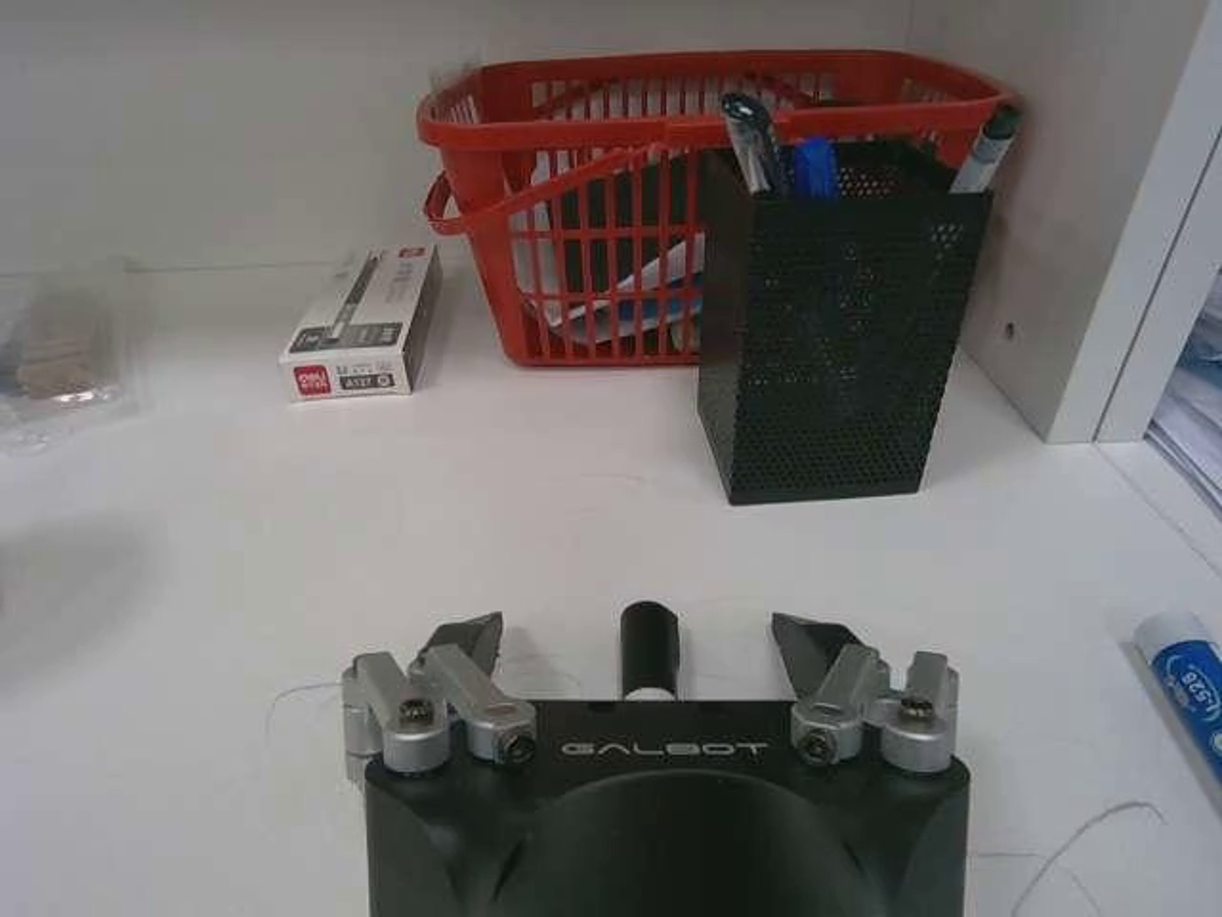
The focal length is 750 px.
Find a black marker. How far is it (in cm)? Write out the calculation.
Location: (652, 652)
Opposite edges: (621, 649), (680, 649)
Size in the image = 680 - 621 = 59 px
Real size: about 1.6 cm
Distance from the camera = focal length * real size / size in the image = 750 * 1.6 / 59 = 20.3 cm
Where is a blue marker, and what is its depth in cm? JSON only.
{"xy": [1184, 667], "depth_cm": 19.4}
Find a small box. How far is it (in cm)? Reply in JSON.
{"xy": [365, 321], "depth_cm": 36.7}
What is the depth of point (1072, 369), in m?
0.282
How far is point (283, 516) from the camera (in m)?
0.281
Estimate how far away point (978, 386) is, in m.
0.339
